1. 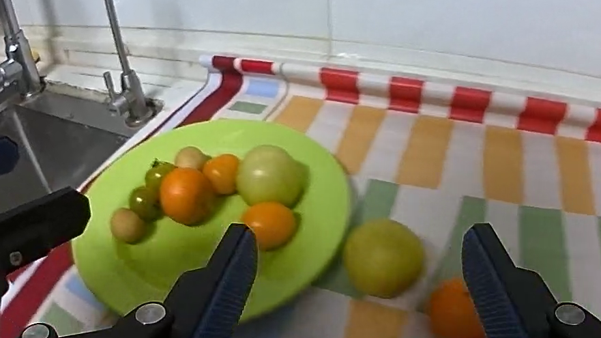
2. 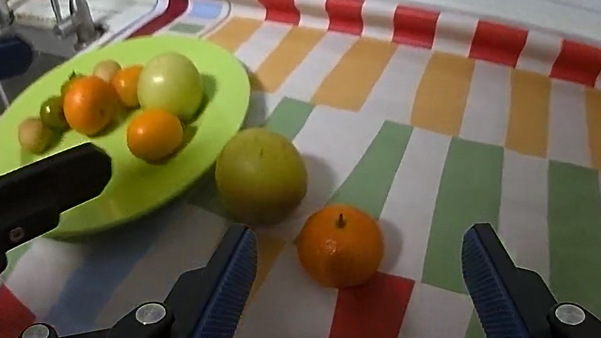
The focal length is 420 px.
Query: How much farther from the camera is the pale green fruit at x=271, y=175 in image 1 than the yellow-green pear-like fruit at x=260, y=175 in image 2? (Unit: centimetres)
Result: 9.7cm
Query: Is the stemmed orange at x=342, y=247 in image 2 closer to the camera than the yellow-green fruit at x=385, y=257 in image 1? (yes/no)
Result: Yes
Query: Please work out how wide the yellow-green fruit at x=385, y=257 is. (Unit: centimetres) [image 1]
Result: 4.9cm
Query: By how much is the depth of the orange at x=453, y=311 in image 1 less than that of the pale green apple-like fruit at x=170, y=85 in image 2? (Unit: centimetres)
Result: 4.6cm
